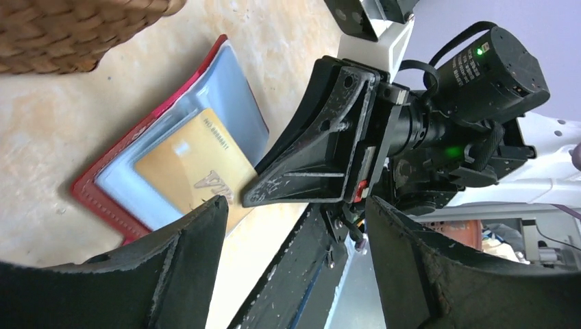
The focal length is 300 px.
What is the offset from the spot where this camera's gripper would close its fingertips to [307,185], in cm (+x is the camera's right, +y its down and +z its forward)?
(1.0, -0.3, 7.9)

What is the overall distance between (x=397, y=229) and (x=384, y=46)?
14.3 cm

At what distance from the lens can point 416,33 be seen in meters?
0.615

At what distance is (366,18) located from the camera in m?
0.190

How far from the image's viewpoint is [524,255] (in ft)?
2.594

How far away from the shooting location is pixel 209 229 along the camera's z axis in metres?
0.119

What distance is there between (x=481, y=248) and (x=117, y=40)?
851 mm

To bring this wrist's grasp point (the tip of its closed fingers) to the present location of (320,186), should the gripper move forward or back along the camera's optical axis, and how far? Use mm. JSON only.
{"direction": "forward", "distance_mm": 87}

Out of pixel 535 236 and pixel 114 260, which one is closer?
pixel 114 260

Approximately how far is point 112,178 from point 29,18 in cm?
8.1

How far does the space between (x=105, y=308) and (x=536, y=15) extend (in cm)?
73.4

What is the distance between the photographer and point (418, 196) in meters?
0.378

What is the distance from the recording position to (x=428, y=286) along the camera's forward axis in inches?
3.10

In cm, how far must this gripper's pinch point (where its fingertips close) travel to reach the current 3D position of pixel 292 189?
7.3

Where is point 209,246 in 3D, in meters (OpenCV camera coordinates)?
(-0.034, 0.033, 0.119)

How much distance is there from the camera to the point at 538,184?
34.1cm

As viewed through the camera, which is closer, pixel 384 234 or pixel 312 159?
pixel 384 234

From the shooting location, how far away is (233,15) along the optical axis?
0.921 ft

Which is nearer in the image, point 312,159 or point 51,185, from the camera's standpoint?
point 51,185

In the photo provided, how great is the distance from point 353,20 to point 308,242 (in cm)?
23.8

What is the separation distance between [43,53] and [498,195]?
0.438m

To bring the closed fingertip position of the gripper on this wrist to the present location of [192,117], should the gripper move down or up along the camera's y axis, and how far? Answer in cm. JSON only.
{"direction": "up", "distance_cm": 4.8}

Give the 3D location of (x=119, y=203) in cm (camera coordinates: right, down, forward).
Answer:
(-9.3, 2.1, 15.5)

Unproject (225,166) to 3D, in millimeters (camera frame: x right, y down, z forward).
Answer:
(-46, 1, 192)

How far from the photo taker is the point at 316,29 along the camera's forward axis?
0.466m

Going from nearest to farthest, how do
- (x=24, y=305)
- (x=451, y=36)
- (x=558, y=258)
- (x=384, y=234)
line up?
(x=24, y=305), (x=384, y=234), (x=451, y=36), (x=558, y=258)

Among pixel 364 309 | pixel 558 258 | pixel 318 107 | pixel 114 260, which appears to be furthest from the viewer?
pixel 558 258
